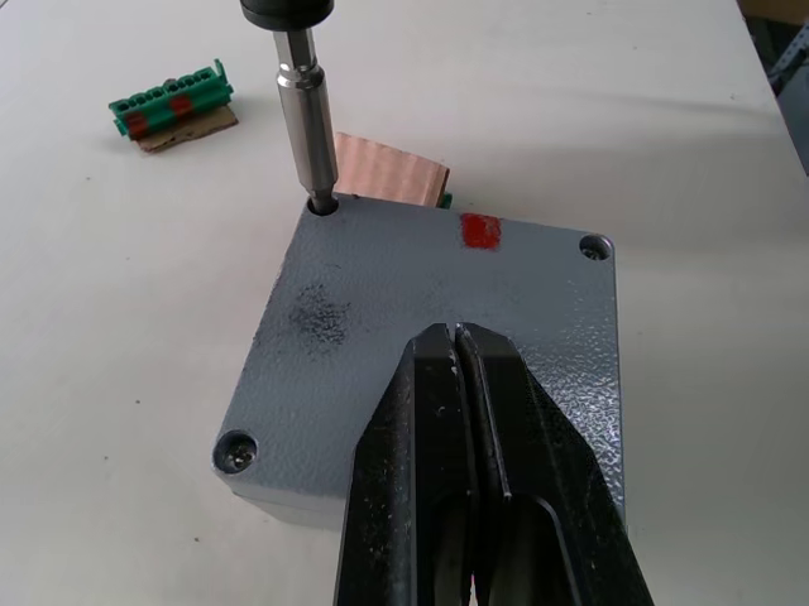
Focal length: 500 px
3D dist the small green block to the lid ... 16.5 centimeters
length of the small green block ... 4.9 centimeters
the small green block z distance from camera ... 20.4 centimeters
